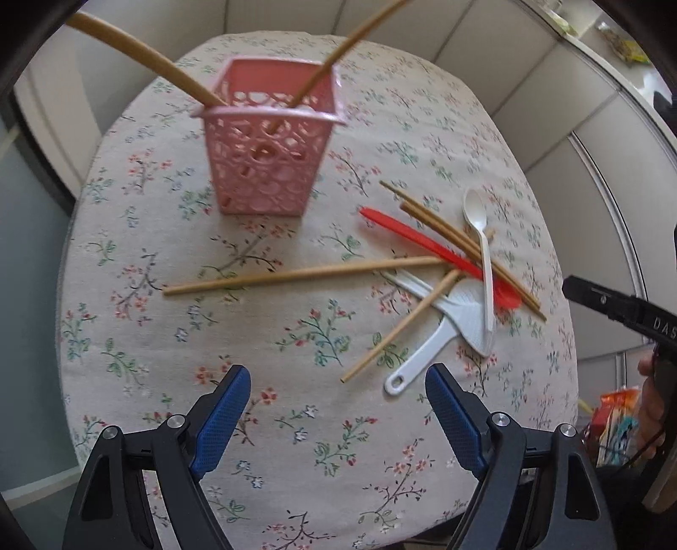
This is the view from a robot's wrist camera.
Could you tell me how far apart the spot at 397,438 and the spot at 528,352 really are? Tell me briefly.
=> It comes to 0.18 m.
Along the viewing direction, how far away is the spot at 478,223? Tell me briefly.
=> The spot at 478,223 sits about 0.24 m away.
Range to the spot at 528,352? Tell me briefly.
=> 0.23 m or so.
0.1 m: is the spot at 346,406 farther than that from the camera? Answer yes or no.
=> yes
depth from camera for the spot at 417,466
Tell me briefly.
=> Its depth is about 0.17 m.
Camera-to-spot at 155,480 range? Tell me briefly.
=> I'd estimate 0.11 m.
Estimate the true distance between the spot at 346,406 and the spot at 155,480. Tell me briefly.
=> About 0.15 m.
